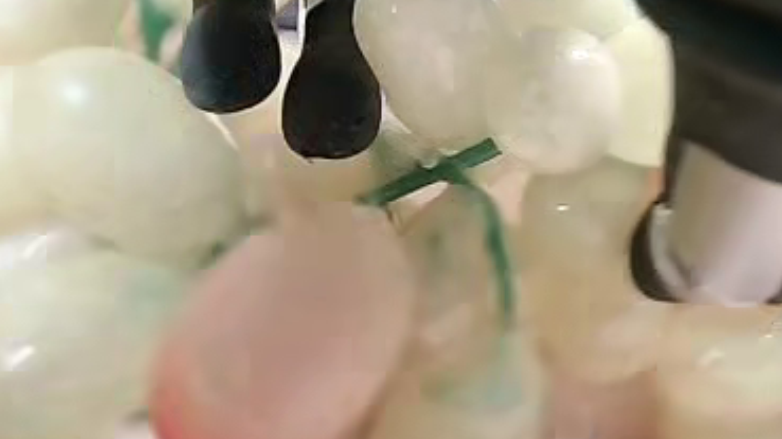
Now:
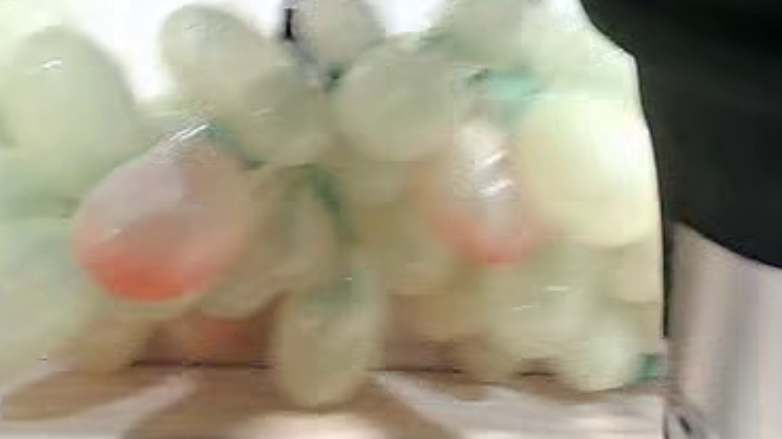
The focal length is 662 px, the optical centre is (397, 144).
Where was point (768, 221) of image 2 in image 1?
on the gripper
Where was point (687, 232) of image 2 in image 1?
on the gripper
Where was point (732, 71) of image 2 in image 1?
on the gripper
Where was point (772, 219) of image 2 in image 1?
on the gripper
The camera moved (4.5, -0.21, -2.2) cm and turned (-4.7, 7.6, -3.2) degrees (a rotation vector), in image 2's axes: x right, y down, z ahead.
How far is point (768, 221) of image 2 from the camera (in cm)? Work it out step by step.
Same point in image 1: it moves with the camera, so can't triangulate
Estimated depth ≈ 5.5 cm
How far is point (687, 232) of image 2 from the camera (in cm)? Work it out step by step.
Same point in image 1: it moves with the camera, so can't triangulate
Estimated depth ≈ 6.2 cm
